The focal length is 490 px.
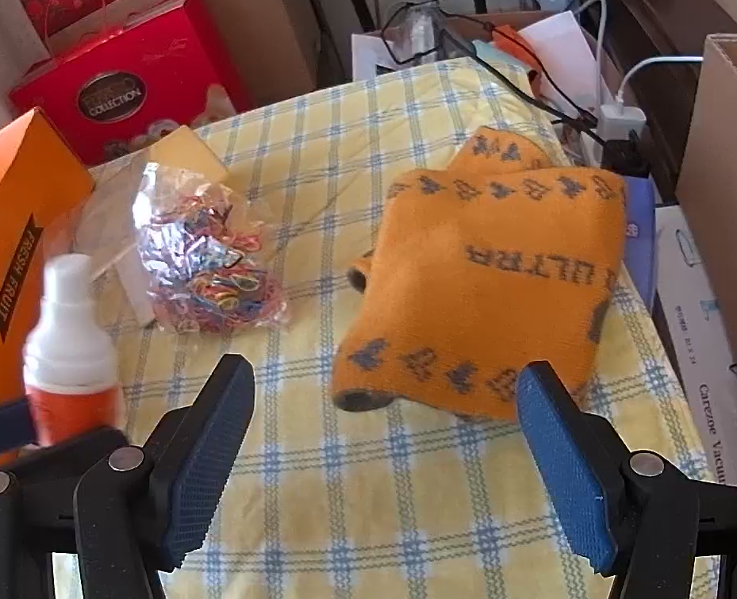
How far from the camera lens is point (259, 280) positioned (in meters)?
0.227

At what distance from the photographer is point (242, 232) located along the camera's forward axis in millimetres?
230

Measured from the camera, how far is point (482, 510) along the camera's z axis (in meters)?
0.178

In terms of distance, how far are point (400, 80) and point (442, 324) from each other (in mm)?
254

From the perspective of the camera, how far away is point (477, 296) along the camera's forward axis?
7.03 inches

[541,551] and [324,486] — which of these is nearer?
[541,551]

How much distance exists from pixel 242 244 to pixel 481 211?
4.43 inches

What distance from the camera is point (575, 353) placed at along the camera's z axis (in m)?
0.175

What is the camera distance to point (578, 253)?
0.192 m

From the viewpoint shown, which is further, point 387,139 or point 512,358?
point 387,139

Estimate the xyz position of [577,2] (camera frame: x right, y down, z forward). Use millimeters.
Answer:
(346, -477, 638)

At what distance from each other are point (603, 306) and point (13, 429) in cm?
23.8

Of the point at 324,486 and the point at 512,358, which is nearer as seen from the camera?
the point at 512,358

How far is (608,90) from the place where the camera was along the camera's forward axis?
0.567 metres

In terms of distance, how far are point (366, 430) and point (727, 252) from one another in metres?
0.241

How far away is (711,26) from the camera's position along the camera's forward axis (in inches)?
13.25

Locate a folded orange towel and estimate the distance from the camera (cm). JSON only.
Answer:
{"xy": [492, 281], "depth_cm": 18.3}

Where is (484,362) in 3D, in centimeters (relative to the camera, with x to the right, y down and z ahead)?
(4.1, 2.3, 16.9)
